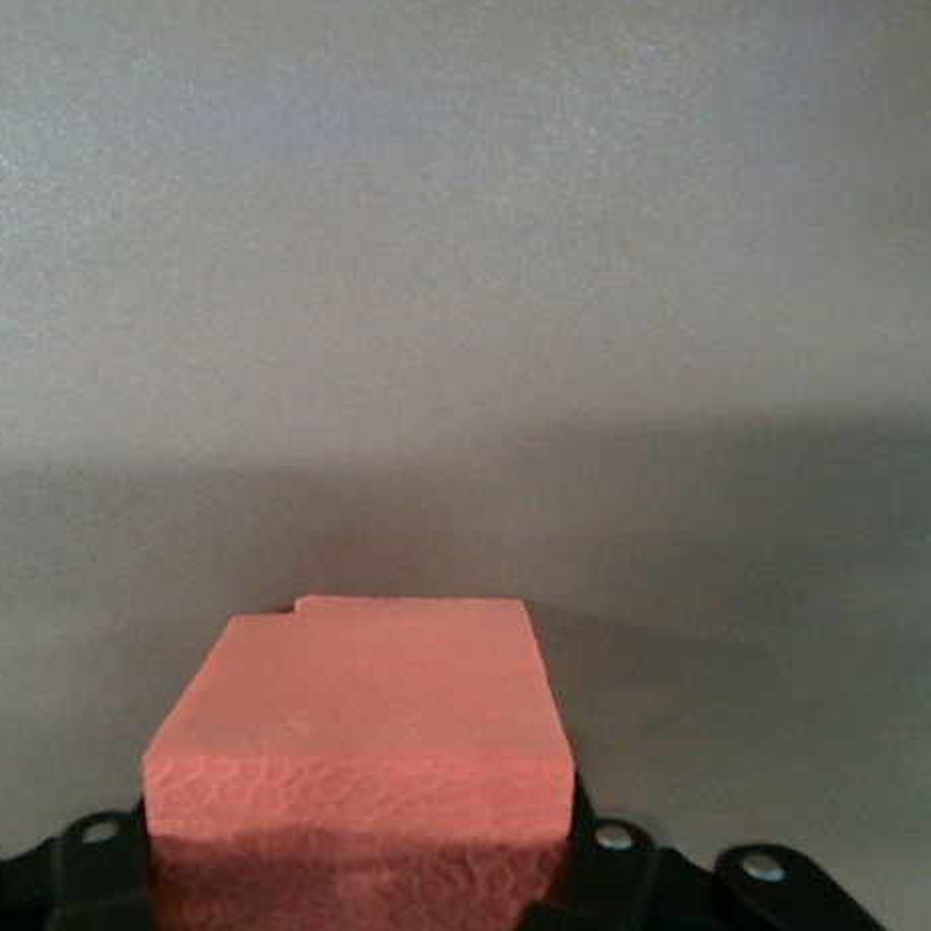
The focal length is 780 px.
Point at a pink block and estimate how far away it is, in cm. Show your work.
Pixel: (361, 768)
Opposite edges: (146, 780), (571, 780)
Span in pixels = 571 - 146 = 425 px
Actual span ≈ 6.0 cm
Distance from the camera = focal length * actual span / span in pixels = 780 * 6.0 / 425 = 11.0 cm
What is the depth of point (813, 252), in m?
0.151
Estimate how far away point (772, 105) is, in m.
0.146
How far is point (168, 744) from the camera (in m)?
0.110
